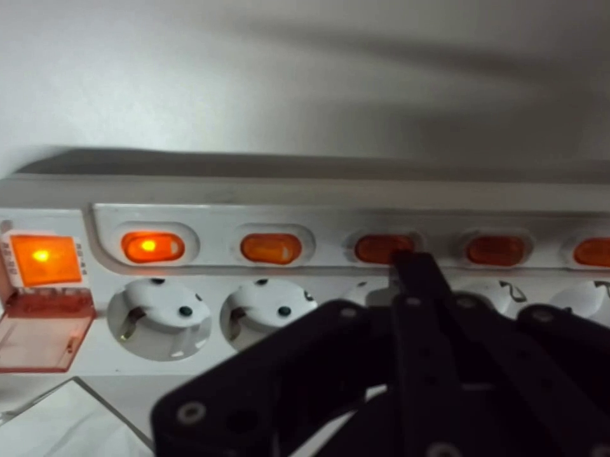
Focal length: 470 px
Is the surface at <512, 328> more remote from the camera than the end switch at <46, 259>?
No.

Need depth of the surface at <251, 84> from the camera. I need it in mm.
Its depth is about 181 mm.

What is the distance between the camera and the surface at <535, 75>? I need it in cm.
It's 17.9 cm away.

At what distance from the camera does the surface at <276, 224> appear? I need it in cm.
Looks like 16.7 cm.

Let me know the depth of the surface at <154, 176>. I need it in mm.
188 mm or so.

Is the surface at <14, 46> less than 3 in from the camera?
No.

